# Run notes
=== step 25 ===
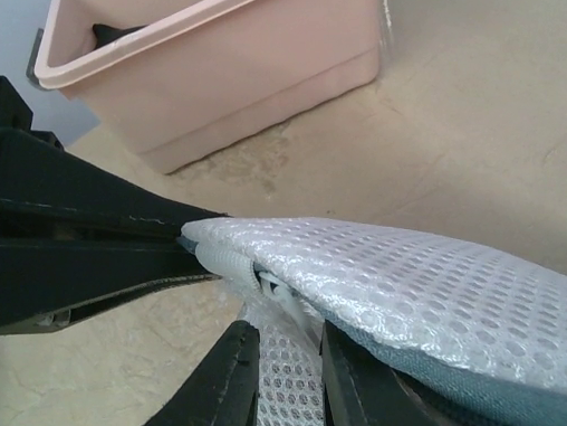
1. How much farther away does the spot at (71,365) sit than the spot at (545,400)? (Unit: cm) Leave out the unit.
25.5
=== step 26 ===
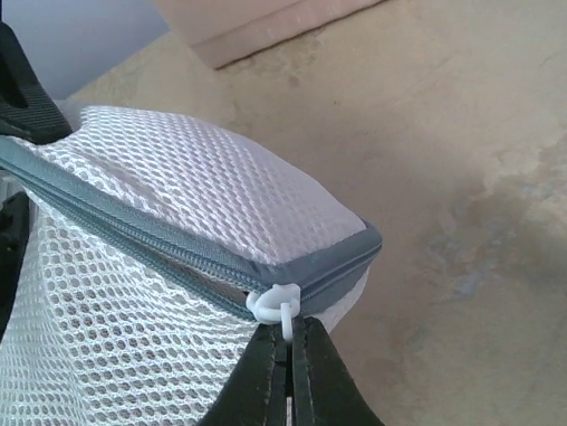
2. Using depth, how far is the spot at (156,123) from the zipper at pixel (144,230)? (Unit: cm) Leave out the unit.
5.1
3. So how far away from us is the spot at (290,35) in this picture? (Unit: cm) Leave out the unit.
46.0
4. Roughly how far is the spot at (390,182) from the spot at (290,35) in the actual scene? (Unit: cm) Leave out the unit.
23.3
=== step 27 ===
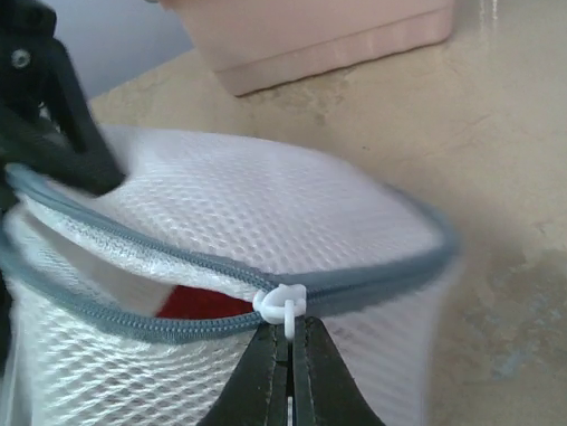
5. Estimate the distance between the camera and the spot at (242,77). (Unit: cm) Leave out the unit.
45.6
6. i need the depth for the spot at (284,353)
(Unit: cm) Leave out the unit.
7.9
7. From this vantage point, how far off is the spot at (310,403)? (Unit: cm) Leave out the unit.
6.3
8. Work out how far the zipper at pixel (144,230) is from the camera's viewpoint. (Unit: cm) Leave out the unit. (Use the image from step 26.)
10.9
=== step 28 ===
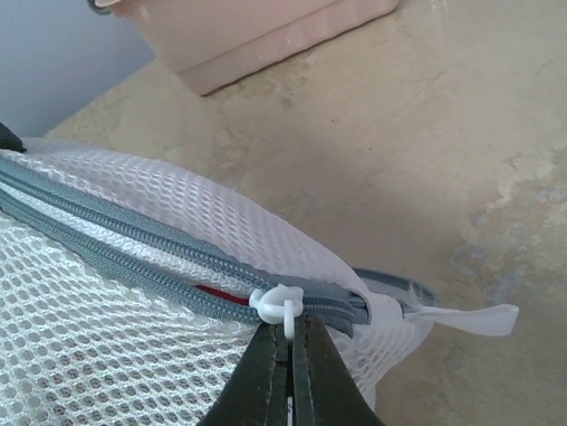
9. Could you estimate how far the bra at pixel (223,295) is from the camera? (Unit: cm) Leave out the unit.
11.3
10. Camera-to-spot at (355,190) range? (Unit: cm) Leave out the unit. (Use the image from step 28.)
32.5
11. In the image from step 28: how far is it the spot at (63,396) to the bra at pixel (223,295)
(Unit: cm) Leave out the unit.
5.7
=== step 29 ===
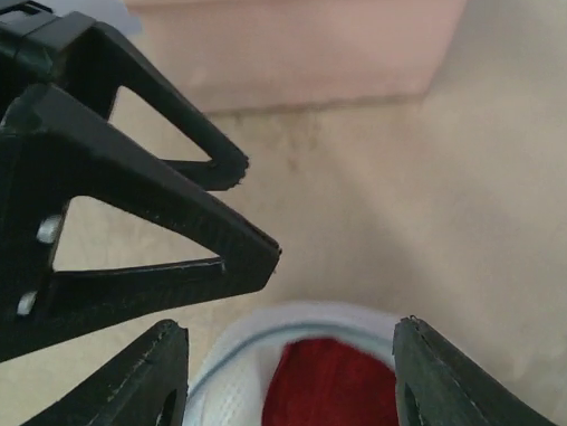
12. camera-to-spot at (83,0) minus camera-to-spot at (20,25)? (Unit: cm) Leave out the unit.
36.0
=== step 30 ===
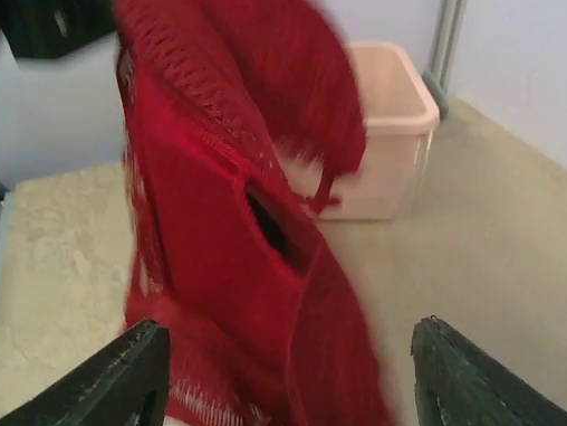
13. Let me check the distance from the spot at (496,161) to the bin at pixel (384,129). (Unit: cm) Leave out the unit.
28.7
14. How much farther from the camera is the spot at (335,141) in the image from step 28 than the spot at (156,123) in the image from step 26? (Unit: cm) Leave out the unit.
21.9
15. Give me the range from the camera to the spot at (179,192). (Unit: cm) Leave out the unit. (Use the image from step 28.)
13.8
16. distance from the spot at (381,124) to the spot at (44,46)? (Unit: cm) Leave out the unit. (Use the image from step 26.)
51.5
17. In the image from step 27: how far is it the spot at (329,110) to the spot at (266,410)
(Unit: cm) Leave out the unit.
38.3
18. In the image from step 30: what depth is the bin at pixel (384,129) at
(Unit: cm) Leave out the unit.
40.0
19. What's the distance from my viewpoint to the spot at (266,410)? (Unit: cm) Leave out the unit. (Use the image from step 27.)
6.3
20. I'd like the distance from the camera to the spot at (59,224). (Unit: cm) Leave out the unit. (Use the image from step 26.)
12.8
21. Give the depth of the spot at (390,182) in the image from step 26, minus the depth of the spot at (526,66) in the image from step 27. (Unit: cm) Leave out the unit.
-5.8
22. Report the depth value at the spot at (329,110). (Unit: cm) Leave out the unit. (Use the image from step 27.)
42.1
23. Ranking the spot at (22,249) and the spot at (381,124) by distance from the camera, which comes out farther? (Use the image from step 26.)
spot at (22,249)
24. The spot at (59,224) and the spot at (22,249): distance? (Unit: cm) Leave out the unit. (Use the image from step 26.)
36.1
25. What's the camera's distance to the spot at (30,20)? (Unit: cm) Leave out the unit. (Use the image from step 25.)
47.4
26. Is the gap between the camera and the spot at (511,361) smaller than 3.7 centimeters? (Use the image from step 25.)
no
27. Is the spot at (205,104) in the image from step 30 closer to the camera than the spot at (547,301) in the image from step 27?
yes
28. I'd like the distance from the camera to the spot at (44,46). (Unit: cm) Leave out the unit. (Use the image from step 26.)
60.4
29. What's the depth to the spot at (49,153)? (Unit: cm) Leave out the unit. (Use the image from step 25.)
11.3
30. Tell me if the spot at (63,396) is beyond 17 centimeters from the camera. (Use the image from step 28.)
no
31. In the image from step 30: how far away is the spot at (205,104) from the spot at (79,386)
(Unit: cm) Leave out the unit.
8.7
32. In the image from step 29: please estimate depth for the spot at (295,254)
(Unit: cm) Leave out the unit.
33.2
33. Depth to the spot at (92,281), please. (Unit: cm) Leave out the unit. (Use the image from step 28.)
12.2
